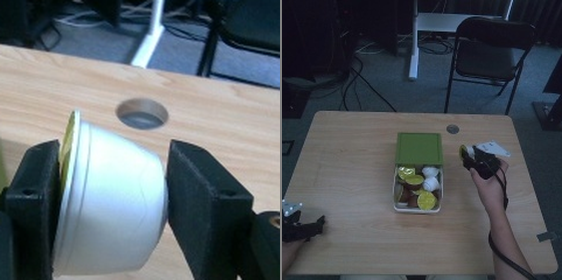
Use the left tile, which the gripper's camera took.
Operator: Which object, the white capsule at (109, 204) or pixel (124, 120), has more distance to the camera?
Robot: pixel (124, 120)
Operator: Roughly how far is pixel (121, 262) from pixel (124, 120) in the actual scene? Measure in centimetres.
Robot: 25.4
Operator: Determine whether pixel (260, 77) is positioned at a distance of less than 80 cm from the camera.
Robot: nope
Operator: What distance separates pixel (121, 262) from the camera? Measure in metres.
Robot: 0.092
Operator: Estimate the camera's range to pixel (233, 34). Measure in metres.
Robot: 0.949
